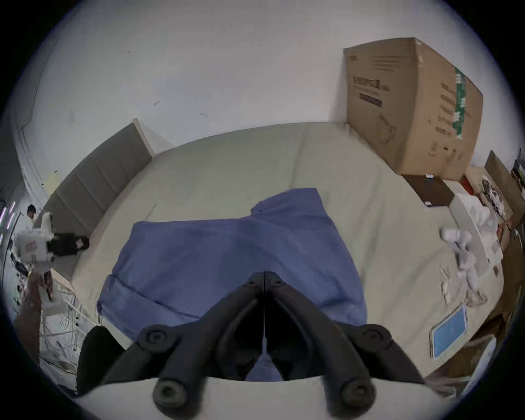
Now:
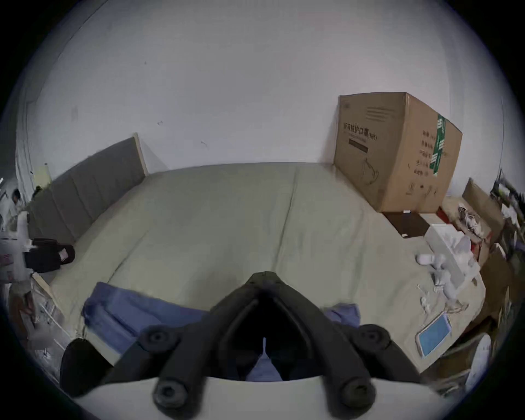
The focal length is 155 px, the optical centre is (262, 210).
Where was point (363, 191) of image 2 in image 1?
[380, 151]
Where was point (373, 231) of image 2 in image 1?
[392, 197]
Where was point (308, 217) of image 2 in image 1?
[316, 181]
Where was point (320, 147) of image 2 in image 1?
[329, 105]
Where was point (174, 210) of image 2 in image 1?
[177, 188]
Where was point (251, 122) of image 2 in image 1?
[250, 85]
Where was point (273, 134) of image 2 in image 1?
[275, 95]
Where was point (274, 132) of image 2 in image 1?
[276, 92]
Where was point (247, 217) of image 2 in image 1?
[249, 185]
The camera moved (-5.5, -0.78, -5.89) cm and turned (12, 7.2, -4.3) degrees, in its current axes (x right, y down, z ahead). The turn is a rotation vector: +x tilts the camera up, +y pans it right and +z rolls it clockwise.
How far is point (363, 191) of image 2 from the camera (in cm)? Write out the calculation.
In image 1: (380, 151)
Lens distortion: too large to triangulate
Depth ≈ 70.7 cm
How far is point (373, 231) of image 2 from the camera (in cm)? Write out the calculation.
In image 1: (392, 197)
Lens distortion: too large to triangulate
Depth ≈ 47.9 cm
